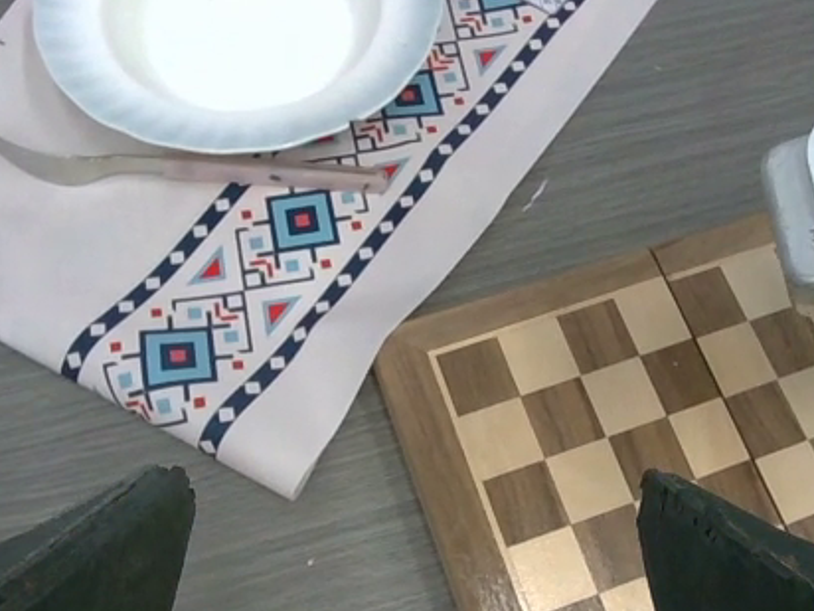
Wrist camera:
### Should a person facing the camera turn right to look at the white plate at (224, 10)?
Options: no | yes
yes

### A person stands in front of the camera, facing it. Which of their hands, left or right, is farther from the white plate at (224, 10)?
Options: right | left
left

